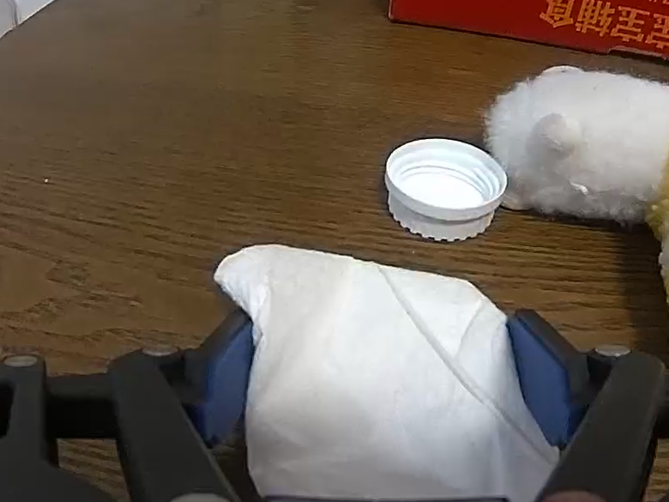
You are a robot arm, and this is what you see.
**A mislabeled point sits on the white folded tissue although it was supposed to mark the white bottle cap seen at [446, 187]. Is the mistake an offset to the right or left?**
Left.

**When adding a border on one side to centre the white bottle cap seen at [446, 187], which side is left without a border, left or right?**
Left.

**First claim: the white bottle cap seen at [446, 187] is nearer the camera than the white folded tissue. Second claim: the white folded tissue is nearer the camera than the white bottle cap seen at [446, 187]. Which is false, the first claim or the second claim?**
The first claim.

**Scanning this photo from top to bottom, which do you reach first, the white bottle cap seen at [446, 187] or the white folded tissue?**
The white bottle cap.

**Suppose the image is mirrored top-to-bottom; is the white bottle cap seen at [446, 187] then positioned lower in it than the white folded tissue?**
Yes.

